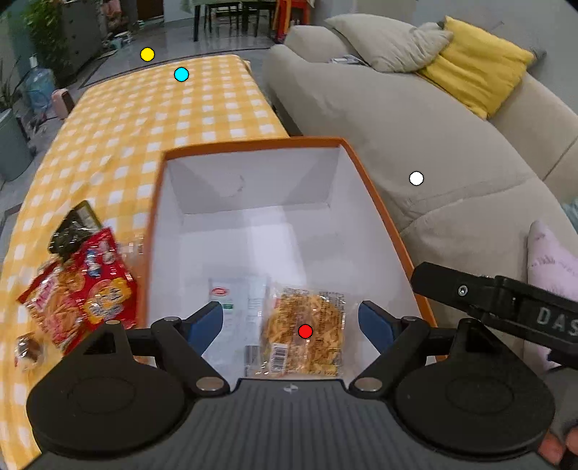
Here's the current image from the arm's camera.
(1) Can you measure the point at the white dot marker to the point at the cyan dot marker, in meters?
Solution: 0.731
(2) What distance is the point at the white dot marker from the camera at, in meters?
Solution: 0.485
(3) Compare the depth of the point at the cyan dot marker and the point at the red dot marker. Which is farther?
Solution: point at the cyan dot marker
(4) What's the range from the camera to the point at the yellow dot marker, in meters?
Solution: 2.146
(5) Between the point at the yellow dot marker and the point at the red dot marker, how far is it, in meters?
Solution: 3.287
